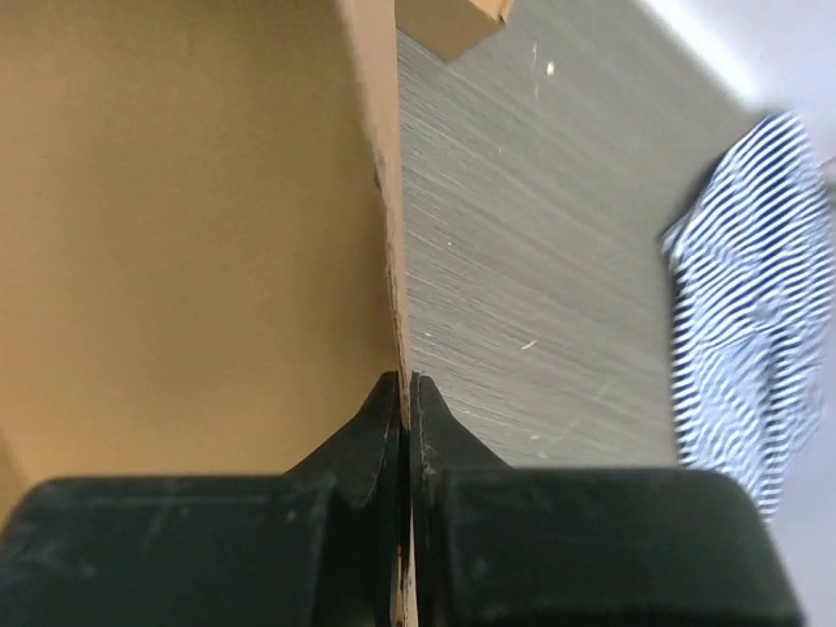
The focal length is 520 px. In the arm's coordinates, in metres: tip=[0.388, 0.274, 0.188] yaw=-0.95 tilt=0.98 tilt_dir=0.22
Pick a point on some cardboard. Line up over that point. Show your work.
Cardboard: pixel (448, 26)
Where the gripper would land: (258, 349)
Gap right in the picture ≈ 0.104 m
Gap up in the picture ≈ 0.197 m
Picture right, in the arm's axes = (cos(yaw), sin(yaw)) = (cos(-0.95), sin(-0.95)) = (0.582, -0.813)
Picture up, in the arm's axes = (-sin(yaw), cos(yaw)) = (0.813, 0.582)
Move = gap right * picture right + gap up * picture up = 0.104 * (0.582, -0.813) + 0.197 * (0.813, 0.582) = (0.221, 0.030) m
Target = tip + move = (0.388, 0.274) + (0.221, 0.030) = (0.609, 0.304) m
Length of the move = sqrt(0.221^2 + 0.030^2) = 0.223 m
Lined up to begin with (within 0.02 m)? 0.223 >= 0.02, so no
